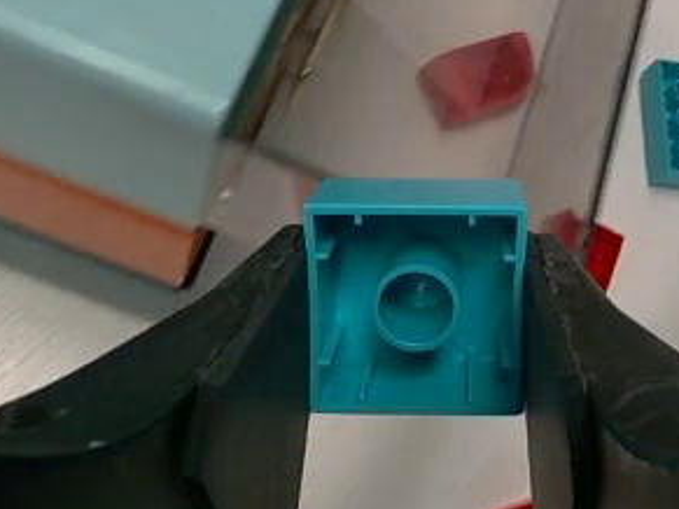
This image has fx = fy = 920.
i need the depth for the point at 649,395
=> Approx. 8.0 centimeters.
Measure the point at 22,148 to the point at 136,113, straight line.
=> Approx. 5.8 centimeters.
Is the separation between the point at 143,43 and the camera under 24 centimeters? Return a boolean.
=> True
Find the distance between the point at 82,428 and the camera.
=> Approx. 7.5 centimeters.
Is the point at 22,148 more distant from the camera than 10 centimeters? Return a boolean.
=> True
